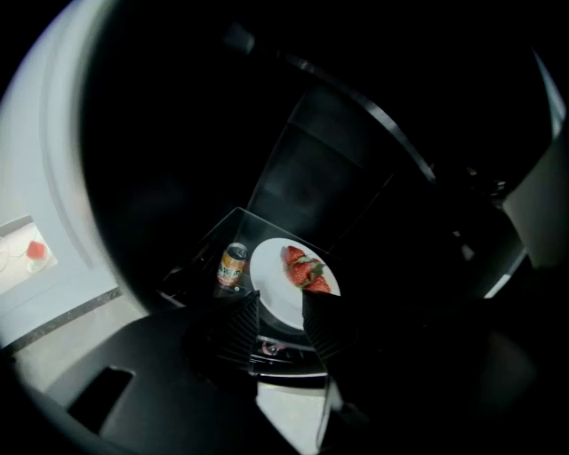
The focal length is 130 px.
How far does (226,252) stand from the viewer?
298 mm

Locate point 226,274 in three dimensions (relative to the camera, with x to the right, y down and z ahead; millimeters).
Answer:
(-146, 118, 313)

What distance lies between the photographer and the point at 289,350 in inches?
12.05

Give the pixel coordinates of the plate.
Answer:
(273,285)

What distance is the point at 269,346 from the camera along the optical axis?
0.344 meters

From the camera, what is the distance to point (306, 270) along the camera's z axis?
6.89 inches

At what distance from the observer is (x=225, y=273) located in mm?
312

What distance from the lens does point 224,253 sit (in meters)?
0.299

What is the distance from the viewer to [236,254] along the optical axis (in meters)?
0.309

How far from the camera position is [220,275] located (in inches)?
12.56
